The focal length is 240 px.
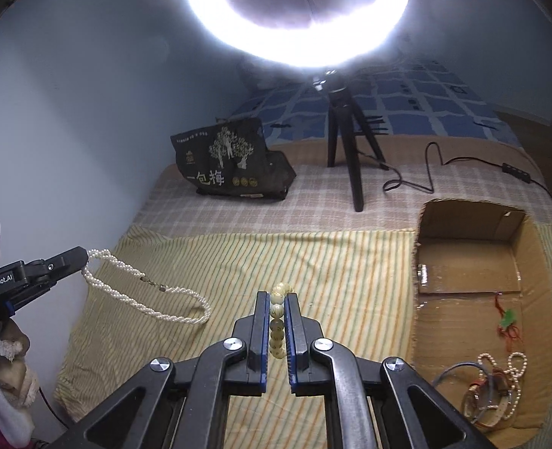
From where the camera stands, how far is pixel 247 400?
20.7 centimetres

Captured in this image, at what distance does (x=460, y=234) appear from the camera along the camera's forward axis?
0.234 metres

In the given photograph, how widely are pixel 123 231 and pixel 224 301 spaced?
0.415m

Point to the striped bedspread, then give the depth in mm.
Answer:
[328, 261], 295 mm

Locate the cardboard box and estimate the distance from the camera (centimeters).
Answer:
(468,246), 22.7 centimeters

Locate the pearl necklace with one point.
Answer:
(145,296)

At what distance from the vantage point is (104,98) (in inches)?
16.71

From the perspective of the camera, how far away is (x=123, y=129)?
1.650 ft

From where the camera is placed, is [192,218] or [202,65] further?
[202,65]

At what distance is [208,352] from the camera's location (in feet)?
0.237

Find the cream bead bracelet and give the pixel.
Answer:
(277, 315)

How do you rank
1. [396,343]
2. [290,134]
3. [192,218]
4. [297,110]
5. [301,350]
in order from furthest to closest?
[297,110], [290,134], [192,218], [396,343], [301,350]

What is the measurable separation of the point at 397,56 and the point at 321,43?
2.774 feet

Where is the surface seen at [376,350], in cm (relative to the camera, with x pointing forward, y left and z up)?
(20.4, -10.6, -12.9)

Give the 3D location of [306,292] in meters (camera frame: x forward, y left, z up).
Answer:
(0.280, -0.038, -0.083)

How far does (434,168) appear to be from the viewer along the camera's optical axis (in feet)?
1.120

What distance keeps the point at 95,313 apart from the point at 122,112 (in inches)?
20.29

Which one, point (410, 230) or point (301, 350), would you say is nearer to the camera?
point (301, 350)

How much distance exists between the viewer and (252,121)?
1.091 feet

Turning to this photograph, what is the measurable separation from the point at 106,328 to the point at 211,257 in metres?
0.276

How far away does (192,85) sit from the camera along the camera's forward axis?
714 millimetres
